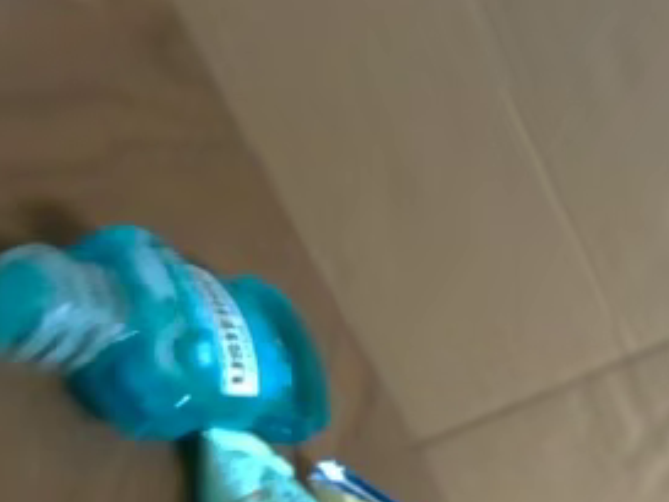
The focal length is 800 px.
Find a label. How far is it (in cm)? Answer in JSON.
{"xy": [226, 322], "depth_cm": 29.5}
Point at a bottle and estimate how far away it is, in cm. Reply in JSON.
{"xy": [177, 344], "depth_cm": 27.2}
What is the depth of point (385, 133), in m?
0.526
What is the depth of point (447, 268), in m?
0.553
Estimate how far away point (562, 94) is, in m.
0.509
